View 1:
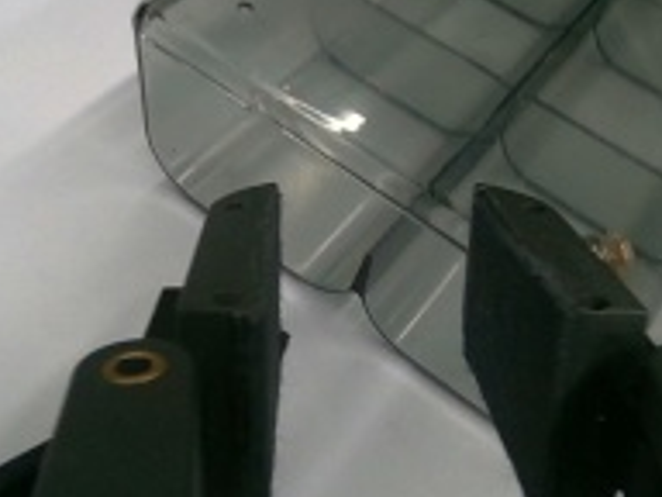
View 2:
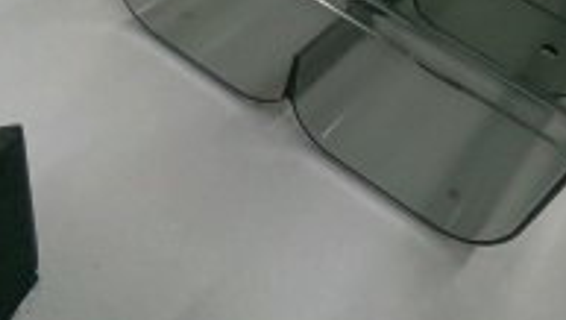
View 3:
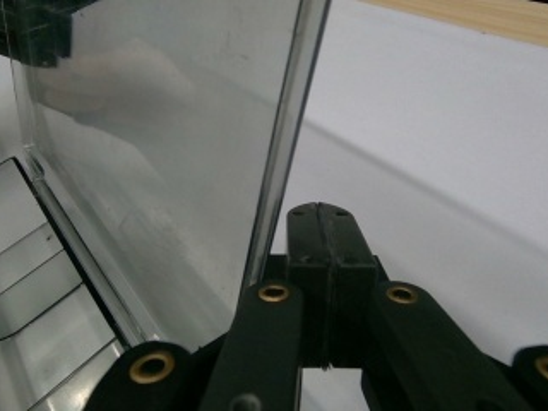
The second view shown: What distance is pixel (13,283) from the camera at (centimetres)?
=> About 8.8 cm.
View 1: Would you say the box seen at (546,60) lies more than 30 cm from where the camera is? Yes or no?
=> No.
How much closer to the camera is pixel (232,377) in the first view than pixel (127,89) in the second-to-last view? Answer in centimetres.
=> 9.1 cm.
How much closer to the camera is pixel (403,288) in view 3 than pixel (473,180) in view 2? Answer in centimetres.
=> 6.2 cm.
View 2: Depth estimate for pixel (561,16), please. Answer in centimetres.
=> About 20.4 cm.
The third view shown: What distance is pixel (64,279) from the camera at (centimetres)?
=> About 18.0 cm.
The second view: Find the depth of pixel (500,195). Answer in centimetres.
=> About 13.0 cm.
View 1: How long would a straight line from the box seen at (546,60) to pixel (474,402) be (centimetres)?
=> About 8.7 cm.
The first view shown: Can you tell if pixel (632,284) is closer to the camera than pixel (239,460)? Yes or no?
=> No.
